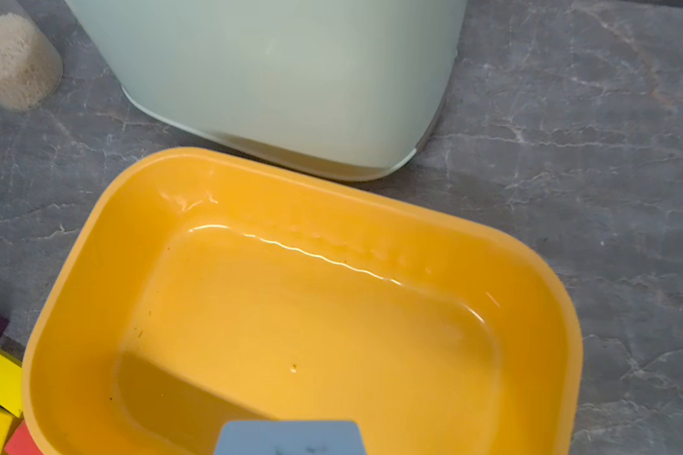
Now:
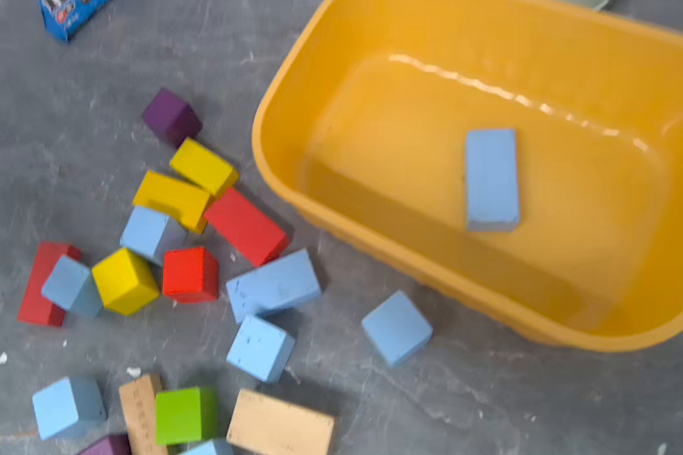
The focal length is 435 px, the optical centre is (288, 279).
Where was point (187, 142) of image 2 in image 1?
out of view
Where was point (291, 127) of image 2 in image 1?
[91, 336]
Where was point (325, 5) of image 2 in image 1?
[105, 198]
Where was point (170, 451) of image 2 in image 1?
out of view
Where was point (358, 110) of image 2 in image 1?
[178, 289]
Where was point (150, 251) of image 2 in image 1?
out of view
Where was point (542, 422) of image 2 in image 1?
out of view
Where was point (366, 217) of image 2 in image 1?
[194, 425]
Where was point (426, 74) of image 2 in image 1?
[247, 240]
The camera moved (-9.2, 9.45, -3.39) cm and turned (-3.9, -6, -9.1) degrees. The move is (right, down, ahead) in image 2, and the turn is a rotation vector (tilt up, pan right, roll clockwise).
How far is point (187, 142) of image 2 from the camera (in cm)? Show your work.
Same point in image 1: out of view, so can't triangulate
Estimated depth ≈ 34.0 cm
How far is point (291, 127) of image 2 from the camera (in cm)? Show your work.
Same point in image 1: (91, 336)
Lens distortion: small, but non-square pixels can throw off triangulation
Estimated depth ≈ 29.9 cm
